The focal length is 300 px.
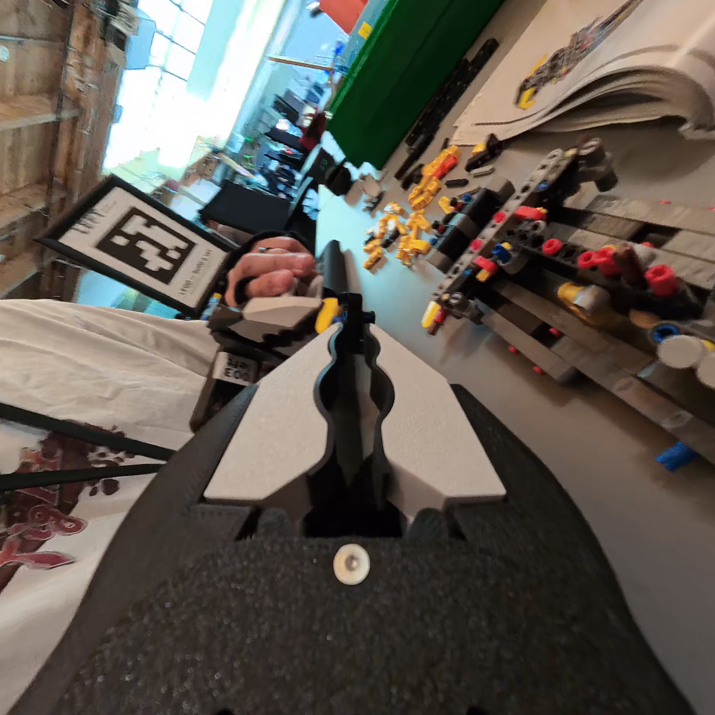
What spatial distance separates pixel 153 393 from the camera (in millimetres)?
326

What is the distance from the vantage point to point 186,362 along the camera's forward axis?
1.359 feet

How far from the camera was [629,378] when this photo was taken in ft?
0.325

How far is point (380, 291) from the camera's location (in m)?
0.298

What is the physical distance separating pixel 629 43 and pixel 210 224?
6.799 feet

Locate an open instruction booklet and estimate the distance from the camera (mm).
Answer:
(599, 77), 133 mm

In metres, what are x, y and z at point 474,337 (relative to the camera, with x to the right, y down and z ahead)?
(0.069, -0.011, 0.176)

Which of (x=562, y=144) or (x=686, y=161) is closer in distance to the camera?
(x=686, y=161)

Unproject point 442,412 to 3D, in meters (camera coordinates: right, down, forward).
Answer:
(0.024, 0.015, 0.084)

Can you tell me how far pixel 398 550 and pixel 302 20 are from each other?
696.9 centimetres

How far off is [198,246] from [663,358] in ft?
2.942

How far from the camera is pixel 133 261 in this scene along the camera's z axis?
2.186ft

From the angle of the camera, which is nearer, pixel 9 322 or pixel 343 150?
pixel 9 322

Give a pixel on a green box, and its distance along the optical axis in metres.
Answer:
(398, 77), 0.399 metres

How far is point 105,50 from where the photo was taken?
3693 mm

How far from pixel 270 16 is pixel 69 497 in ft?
23.475

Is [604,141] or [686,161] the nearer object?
[686,161]

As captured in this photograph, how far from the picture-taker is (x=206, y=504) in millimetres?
63

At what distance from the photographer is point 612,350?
0.106 meters
